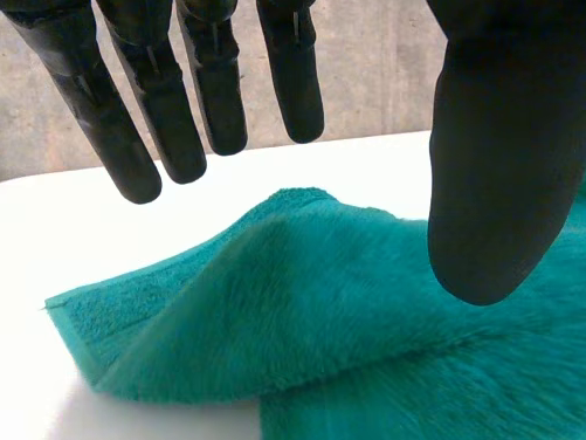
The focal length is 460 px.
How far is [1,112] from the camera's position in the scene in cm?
60.4

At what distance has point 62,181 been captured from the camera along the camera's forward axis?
58.3cm

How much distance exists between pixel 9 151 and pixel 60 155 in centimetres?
6.4

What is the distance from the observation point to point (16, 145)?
2.032 ft

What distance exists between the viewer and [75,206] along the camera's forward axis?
0.485 metres

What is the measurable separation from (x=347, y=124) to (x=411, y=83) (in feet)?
0.352

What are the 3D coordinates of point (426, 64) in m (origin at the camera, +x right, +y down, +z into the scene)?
(0.190, -0.221, 0.668)

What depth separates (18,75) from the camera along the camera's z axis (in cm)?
59.2

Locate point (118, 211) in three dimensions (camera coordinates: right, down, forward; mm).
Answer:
(-175, -9, 459)

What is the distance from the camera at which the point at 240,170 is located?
1.872ft

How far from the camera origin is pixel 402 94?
2.221 ft

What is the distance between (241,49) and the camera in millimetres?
622

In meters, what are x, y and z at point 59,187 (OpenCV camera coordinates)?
(-0.287, -0.039, 0.560)

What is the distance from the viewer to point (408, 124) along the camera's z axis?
69.3 centimetres
